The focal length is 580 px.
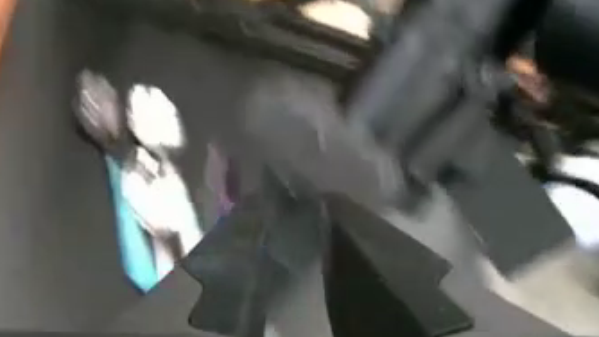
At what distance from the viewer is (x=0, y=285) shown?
0.314 metres

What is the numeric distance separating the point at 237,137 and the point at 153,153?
0.093m

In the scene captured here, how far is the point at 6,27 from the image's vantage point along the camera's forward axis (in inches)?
17.23

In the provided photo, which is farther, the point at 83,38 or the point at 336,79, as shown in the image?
the point at 336,79

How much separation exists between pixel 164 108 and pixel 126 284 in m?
0.152

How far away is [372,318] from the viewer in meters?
0.079

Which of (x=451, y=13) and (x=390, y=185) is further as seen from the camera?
(x=451, y=13)

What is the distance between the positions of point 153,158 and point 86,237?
0.078 meters

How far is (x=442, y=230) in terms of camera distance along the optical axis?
1.782 ft

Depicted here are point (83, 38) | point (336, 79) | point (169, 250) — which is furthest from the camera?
point (336, 79)

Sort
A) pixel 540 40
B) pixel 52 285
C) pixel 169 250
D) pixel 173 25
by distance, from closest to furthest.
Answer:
1. pixel 540 40
2. pixel 52 285
3. pixel 169 250
4. pixel 173 25

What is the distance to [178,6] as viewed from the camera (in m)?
0.544

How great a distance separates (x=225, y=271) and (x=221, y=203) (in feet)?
1.197

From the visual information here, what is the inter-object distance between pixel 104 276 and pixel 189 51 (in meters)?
0.254

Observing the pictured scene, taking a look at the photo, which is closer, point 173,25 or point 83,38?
point 83,38

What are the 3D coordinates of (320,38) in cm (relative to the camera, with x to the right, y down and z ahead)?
(2.1, -14.5, 64.1)

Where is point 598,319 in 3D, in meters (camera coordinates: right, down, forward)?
(0.936, 0.473, 1.993)

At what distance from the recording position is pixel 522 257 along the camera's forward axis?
0.247 meters

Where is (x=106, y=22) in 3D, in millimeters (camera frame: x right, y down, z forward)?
(-175, -132, 500)

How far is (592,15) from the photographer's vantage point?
211mm

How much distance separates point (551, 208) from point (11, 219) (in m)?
0.292

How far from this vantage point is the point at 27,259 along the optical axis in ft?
1.086

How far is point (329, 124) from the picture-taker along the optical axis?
19.3 centimetres
